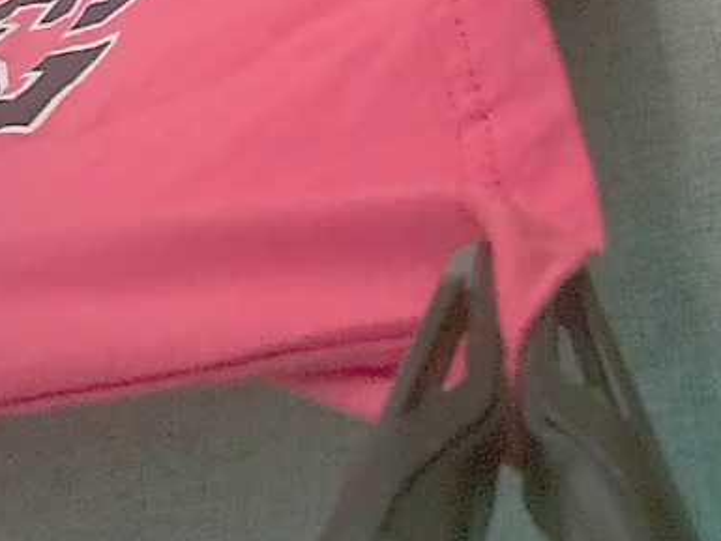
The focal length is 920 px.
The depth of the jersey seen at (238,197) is 0.166 m.
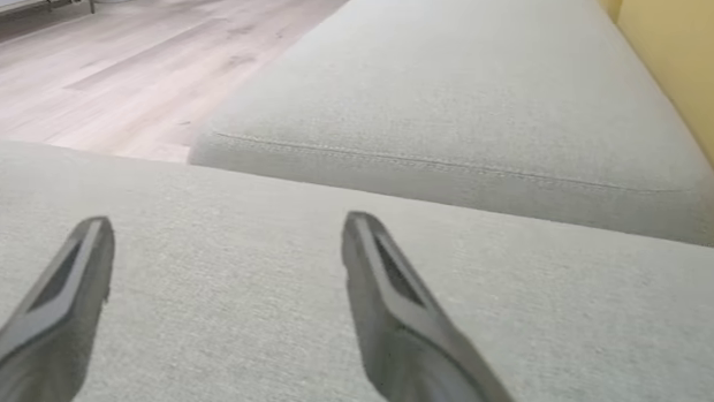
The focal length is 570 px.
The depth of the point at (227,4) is 3.234 m.
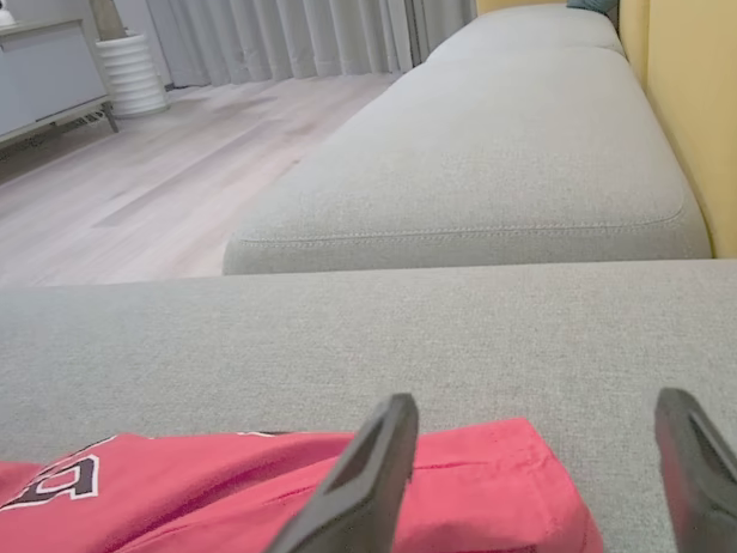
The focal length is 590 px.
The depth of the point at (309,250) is 0.696 m.
